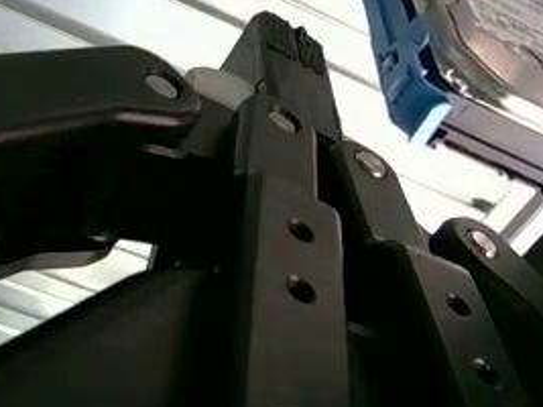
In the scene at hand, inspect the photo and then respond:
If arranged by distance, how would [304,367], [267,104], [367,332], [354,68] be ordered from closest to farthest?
[304,367], [367,332], [267,104], [354,68]

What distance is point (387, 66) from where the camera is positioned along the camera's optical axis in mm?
243

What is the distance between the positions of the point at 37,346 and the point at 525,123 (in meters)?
0.18

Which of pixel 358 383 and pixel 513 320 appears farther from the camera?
pixel 513 320

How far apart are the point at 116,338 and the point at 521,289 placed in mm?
62

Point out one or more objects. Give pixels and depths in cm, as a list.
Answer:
- disk (519, 76): 24.2 cm

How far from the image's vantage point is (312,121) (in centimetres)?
13.5

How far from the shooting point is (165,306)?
0.283ft

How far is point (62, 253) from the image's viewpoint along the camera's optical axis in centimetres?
10.5

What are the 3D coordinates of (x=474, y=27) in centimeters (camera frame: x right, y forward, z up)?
(6.5, 25.5, 5.6)

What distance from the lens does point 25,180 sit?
9.7 cm

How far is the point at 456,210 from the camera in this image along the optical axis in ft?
1.48

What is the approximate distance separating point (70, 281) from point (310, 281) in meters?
0.41

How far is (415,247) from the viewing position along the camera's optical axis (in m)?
0.12

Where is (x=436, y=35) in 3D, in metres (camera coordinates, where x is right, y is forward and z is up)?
(0.049, 0.238, 0.050)

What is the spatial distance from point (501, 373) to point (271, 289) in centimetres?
2.7

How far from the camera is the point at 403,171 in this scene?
43.5cm

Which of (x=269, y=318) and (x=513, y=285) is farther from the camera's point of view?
(x=513, y=285)
